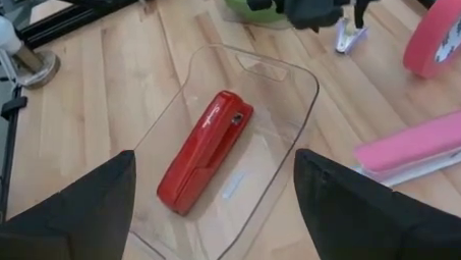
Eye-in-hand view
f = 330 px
gripper aim correction toward the pink tape roll	Right: 268 mm / up: 18 mm.
end effector lateral offset to the red stapler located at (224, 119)	Right: 38 mm.
TCP to the pink tape roll along tool axis	259 mm.
TCP to the red stapler along tool axis	298 mm.
